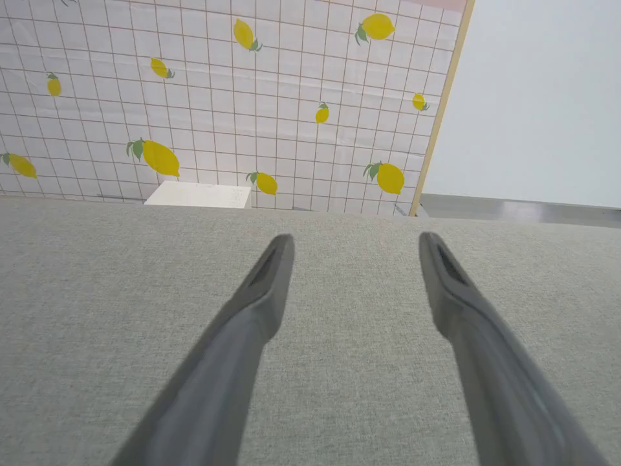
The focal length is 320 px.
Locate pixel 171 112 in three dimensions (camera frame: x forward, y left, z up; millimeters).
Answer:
(711, 300, 260)

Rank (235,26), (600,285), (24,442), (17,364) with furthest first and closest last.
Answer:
(235,26) > (600,285) > (17,364) > (24,442)

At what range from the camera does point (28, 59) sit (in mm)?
649

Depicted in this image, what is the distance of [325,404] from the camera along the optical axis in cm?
17.3

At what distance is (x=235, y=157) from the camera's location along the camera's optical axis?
77.0cm

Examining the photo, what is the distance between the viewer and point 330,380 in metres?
0.184

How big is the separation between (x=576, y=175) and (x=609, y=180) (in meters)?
0.140

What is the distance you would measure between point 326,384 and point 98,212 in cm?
27.6

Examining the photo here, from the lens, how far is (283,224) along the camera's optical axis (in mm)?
323

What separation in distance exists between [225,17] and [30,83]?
16.87 inches

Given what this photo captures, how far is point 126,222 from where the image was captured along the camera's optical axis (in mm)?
312

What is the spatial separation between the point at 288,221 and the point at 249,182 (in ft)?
1.652

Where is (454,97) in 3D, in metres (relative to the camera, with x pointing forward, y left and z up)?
(0.830, -0.394, 0.375)

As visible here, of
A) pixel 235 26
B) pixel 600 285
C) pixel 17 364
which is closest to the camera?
pixel 17 364

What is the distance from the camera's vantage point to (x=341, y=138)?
0.741 m

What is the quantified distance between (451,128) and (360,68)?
380 millimetres

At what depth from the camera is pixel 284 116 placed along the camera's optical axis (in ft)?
2.345

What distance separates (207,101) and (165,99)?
0.086m

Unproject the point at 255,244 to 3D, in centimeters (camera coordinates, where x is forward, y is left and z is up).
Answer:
(29.1, 4.8, -0.9)

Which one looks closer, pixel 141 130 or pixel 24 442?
pixel 24 442

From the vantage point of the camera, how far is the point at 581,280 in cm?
28.3

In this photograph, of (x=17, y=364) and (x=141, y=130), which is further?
(x=141, y=130)

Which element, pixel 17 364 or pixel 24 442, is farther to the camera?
pixel 17 364
